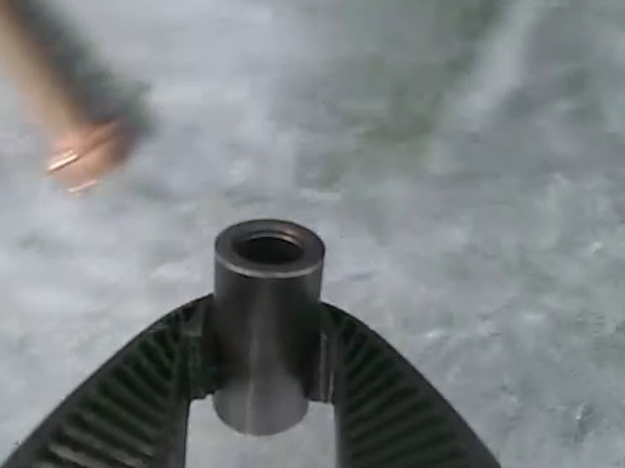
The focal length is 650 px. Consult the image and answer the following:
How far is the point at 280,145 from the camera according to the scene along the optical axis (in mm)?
149

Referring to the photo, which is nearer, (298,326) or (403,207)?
(298,326)

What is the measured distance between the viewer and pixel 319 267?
0.359 feet

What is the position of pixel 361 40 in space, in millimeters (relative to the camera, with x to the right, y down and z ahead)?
(11, -42, 139)

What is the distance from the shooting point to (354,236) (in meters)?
0.158

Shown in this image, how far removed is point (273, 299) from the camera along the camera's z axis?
106 mm

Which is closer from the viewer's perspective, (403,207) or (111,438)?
(111,438)

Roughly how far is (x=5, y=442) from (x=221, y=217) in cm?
9.9

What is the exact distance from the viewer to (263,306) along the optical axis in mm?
107

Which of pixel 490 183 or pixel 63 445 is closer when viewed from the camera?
pixel 63 445

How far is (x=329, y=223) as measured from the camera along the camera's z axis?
15.7cm

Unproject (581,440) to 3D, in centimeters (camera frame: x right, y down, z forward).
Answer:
(7.4, 5.7, 18.5)

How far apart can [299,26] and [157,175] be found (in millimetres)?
48

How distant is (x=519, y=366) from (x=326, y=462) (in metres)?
0.060

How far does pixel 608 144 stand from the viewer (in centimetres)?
14.9

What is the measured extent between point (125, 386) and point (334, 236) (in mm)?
71

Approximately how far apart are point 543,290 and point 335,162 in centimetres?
6.2

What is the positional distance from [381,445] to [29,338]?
0.380ft

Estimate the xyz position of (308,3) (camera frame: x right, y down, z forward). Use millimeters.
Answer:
(-1, -49, 135)

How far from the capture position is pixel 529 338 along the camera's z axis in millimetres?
171

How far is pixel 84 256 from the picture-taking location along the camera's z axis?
16.1 centimetres
